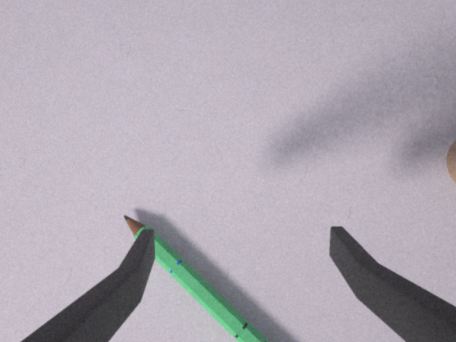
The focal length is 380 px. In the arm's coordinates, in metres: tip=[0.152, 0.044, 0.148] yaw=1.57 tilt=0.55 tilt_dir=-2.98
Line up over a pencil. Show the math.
Pencil: pixel (216, 304)
Going straight down, the gripper lands at: (246, 254)
Error right in the picture ~ -0.016 m
Error up in the picture ~ -0.024 m
Picture right, in the arm's axes = (cos(yaw), sin(yaw)) = (cos(1.57), sin(1.57)) = (0.001, 1.000)
Picture up, in the arm's axes = (-sin(yaw), cos(yaw)) = (-1.000, 0.001)
Move = error right * picture right + error up * picture up = -0.016 * (0.001, 1.000) + (-0.024) * (-1.000, 0.001) = (0.024, -0.016) m
Target = tip + move = (0.152, 0.044) + (0.024, -0.016) = (0.176, 0.028) m
Length of the move = sqrt(0.024**2 + (-0.016)**2) = 0.029 m
Lined up already (within 0.02 m)? 0.029 >= 0.02, so no
